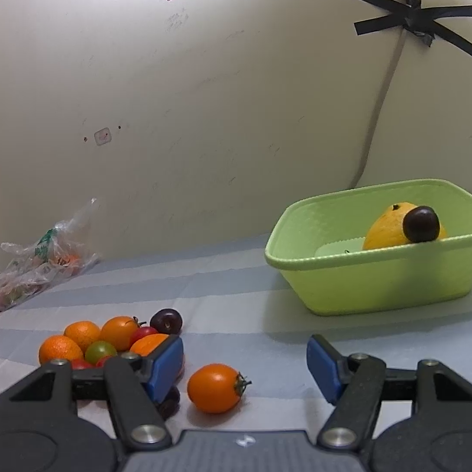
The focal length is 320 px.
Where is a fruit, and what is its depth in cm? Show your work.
Position in the image: (216, 387)
Edge pixels: (193, 373), (237, 403)
Size in pixels = sqrt((237 - 193)**2 + (403 - 373)**2) = 53 px
Physical size ~ 2.9 cm
Distance from the camera = focal length * physical size / size in pixels = 320 * 2.9 / 53 = 17.5 cm
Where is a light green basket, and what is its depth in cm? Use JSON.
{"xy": [312, 234], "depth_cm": 33.4}
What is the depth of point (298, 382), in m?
0.177
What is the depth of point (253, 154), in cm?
42.8
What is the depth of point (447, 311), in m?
0.184
